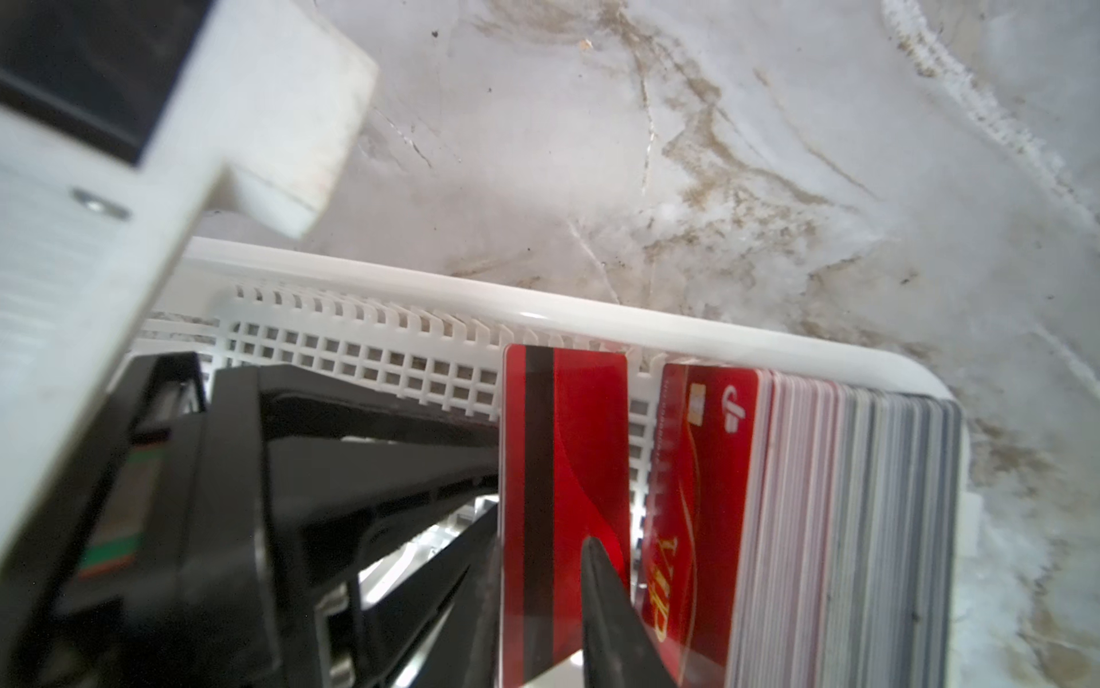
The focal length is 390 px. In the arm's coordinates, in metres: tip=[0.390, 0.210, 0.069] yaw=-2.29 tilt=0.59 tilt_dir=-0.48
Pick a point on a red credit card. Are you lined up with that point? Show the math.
Red credit card: pixel (563, 419)
Going straight down, the gripper lands at: (544, 562)
Error right in the image ≈ 0.005 m
Error up in the image ≈ 0.032 m
Image right, in the arm's axes = (cos(yaw), sin(yaw)) = (cos(-2.29), sin(-2.29)) = (-0.659, -0.752)
Image up, in the arm's axes = (-sin(yaw), cos(yaw)) = (0.752, -0.659)
Move = error right × image right + error up × image up = 0.005 × (-0.659, -0.752) + 0.032 × (0.752, -0.659) = (0.021, -0.025) m
Goal = tip + move = (0.390, 0.210) + (0.021, -0.025) = (0.411, 0.185) m
Distance to move = √(0.021² + (-0.025)²) = 0.033 m
Lined up (within 0.02 m)? 0.033 ≥ 0.02, so no
